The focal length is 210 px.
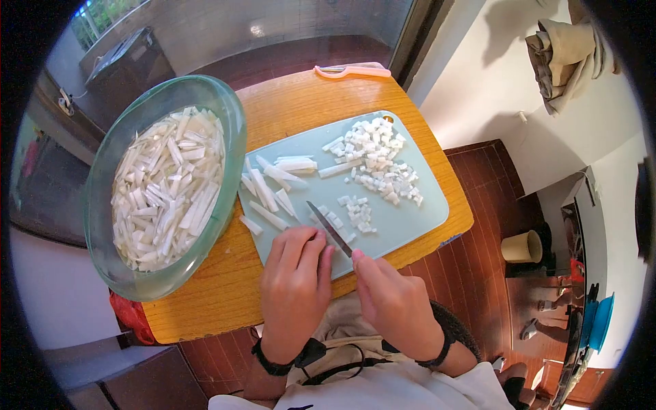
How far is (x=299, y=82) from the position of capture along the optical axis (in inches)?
13.65

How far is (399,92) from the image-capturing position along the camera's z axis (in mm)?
359

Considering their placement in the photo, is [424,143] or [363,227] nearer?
[363,227]

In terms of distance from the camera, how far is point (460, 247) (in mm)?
1101

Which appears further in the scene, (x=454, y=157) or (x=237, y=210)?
(x=454, y=157)

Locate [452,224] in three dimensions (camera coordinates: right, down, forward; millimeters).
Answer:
(197, 21, 304)

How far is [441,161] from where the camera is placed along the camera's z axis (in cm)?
33.0

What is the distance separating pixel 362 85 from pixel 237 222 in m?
0.333

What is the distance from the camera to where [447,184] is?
1.049ft

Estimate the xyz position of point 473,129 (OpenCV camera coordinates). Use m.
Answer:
(0.933, -0.545, 1.080)

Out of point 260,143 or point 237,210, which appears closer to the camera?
point 237,210

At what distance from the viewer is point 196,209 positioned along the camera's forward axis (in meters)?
0.214

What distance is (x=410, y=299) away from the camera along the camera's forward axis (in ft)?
0.616

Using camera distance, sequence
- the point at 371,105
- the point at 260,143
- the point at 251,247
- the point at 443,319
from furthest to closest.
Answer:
the point at 443,319 → the point at 371,105 → the point at 260,143 → the point at 251,247

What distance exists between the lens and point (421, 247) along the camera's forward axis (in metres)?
0.292

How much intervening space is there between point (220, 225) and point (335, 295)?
171mm

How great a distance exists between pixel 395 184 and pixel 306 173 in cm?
13.1

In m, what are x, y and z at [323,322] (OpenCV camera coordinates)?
(-0.022, 0.282, 0.486)

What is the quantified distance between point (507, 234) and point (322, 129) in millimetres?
1612

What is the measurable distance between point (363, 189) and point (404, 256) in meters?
0.113

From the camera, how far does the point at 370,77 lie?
0.360m

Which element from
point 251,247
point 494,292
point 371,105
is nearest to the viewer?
point 251,247

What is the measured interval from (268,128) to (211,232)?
0.708ft
